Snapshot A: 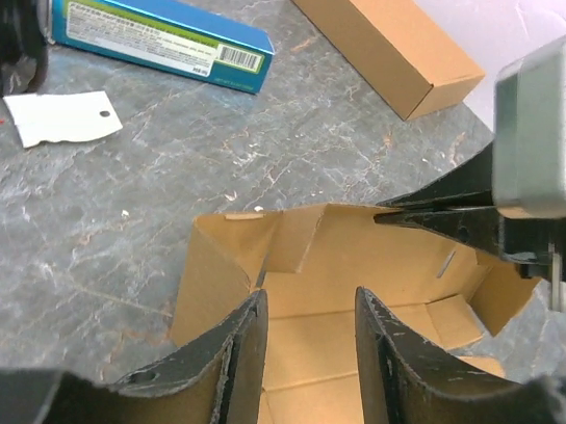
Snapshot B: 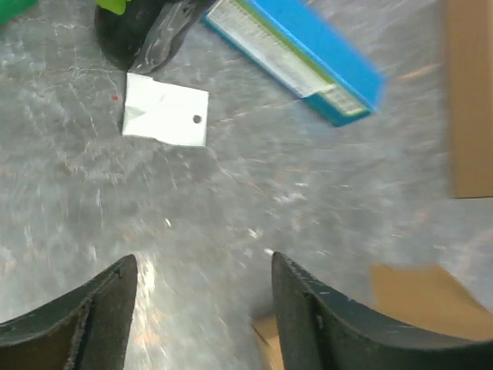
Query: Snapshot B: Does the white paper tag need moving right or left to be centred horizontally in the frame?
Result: Right
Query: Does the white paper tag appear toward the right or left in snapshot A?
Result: Left
